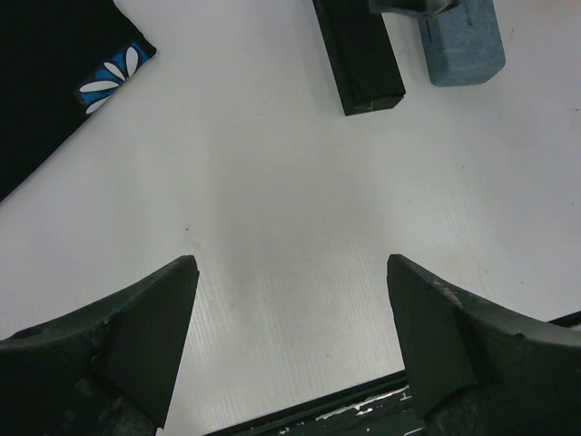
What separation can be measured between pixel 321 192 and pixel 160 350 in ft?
0.815

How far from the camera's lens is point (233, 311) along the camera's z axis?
0.312m

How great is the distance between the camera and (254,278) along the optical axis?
319mm

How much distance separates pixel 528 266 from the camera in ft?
1.170

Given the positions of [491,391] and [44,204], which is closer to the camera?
[491,391]

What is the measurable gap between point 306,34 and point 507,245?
0.296 metres

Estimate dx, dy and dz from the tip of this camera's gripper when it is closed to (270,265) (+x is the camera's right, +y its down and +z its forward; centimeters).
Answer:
(-2.1, 2.5, 17.3)

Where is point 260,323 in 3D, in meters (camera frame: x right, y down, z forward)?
(-0.031, 0.095, 0.314)

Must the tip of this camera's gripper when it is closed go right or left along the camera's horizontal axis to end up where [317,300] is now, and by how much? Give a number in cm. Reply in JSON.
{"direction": "right", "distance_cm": 2.2}

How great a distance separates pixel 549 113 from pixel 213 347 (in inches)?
16.69

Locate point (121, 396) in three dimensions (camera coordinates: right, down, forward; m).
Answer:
(-0.042, 0.043, 0.084)

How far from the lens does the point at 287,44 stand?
35.4 cm

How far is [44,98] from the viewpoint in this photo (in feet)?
0.978

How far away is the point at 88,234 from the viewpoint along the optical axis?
30.4 cm

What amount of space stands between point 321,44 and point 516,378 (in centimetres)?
36.1

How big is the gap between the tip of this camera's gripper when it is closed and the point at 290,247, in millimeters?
178

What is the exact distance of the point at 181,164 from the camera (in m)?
0.324

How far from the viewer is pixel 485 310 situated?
88 millimetres

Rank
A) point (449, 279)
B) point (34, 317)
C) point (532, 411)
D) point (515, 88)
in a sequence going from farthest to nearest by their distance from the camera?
1. point (515, 88)
2. point (449, 279)
3. point (34, 317)
4. point (532, 411)

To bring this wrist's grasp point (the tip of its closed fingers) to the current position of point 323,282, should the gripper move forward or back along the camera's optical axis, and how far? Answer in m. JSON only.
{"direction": "forward", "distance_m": 0.177}

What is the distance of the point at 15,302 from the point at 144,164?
154 millimetres

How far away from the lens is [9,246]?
29.4cm

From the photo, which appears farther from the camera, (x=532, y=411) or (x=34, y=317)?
(x=34, y=317)

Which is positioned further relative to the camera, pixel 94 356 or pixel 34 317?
pixel 34 317

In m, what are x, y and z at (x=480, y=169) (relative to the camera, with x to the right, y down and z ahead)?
(0.191, -0.049, 0.364)

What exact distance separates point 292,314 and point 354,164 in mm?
154

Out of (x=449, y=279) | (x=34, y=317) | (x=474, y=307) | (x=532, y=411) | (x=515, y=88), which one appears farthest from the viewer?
(x=515, y=88)
